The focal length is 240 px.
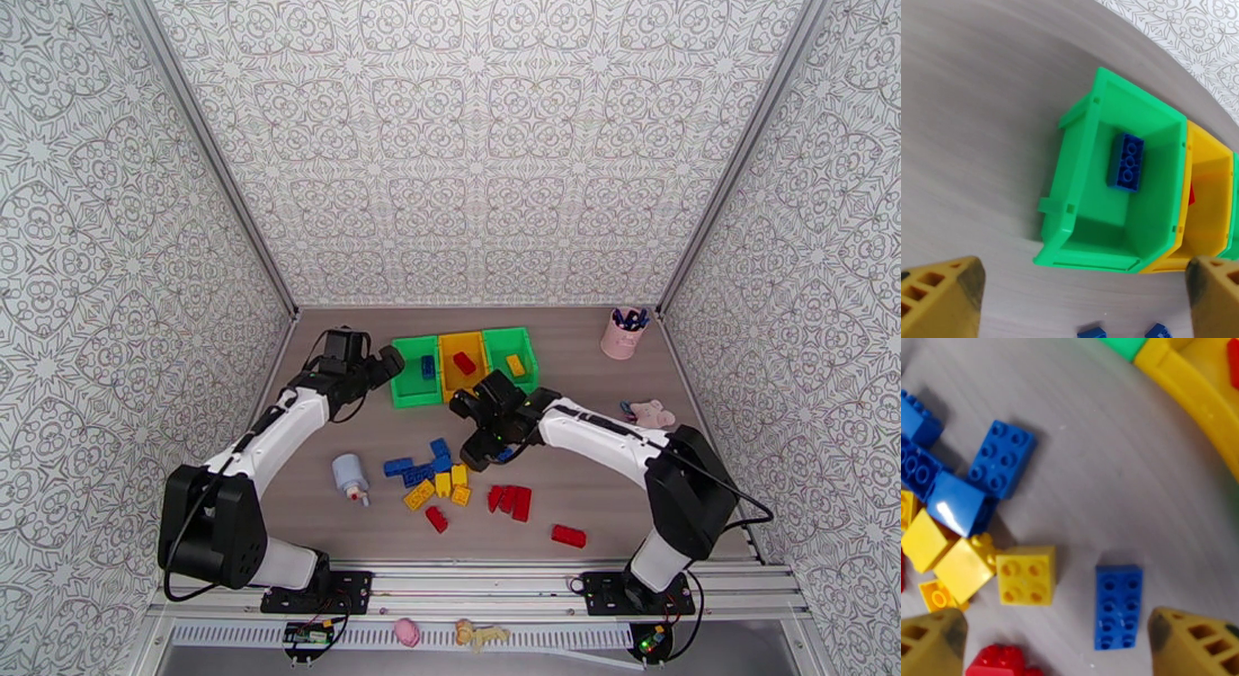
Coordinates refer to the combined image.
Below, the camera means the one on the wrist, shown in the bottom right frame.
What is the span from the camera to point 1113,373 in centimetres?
16.4

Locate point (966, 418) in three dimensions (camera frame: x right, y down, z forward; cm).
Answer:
(-8.4, -7.3, 16.8)

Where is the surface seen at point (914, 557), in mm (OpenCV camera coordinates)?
(-115, 37, 139)

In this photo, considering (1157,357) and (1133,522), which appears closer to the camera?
(1157,357)

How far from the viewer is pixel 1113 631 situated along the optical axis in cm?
14.5

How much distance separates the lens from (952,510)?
0.14m

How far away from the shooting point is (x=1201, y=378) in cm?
11.5

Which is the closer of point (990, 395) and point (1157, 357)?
point (1157, 357)

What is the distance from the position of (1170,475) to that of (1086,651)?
15.8 centimetres

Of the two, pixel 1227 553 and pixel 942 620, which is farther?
pixel 1227 553

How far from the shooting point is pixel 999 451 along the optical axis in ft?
0.49

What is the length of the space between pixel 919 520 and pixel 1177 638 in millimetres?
166

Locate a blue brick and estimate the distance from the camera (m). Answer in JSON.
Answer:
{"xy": [1117, 606], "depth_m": 0.147}

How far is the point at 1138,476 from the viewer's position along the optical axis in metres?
0.17

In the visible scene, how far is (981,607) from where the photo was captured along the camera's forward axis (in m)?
0.17

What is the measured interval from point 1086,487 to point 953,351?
0.19 meters

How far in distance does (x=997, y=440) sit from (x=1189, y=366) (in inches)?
5.60

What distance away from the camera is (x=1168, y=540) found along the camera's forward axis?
0.16 m
